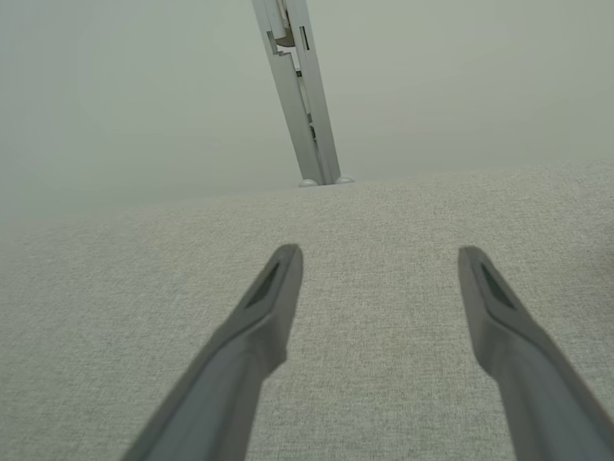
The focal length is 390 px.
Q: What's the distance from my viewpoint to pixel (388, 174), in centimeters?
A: ~70.8 cm
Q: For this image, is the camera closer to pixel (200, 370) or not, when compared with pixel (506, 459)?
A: yes
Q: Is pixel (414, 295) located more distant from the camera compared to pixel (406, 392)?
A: yes
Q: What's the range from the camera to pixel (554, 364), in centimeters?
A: ~6.5 cm
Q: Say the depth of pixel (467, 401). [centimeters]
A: ~18.7 cm
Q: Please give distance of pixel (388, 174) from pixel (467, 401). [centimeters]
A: ~55.8 cm
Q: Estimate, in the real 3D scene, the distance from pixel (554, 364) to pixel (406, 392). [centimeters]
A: ~14.8 cm
